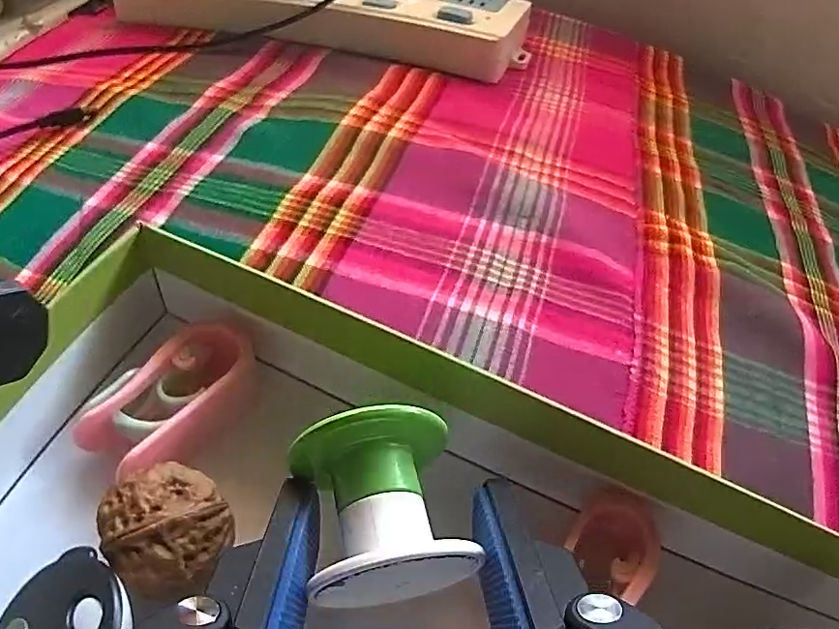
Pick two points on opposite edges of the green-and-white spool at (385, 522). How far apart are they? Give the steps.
Actual size ≈ 3.7 cm
Opposite edges: (362, 407), (401, 599)
Size in the image = sqrt((401 - 362)^2 + (599 - 407)^2) = 196 px
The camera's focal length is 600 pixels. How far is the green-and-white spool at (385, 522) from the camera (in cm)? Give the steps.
Distance = focal length * actual size / size in the image = 600 * 3.7 / 196 = 11.3 cm
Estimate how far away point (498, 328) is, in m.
0.17
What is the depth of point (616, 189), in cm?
22.6
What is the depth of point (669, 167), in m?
0.24
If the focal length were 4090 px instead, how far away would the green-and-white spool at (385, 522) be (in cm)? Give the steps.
Distance = focal length * actual size / size in the image = 4090 * 3.7 / 196 = 77.2 cm
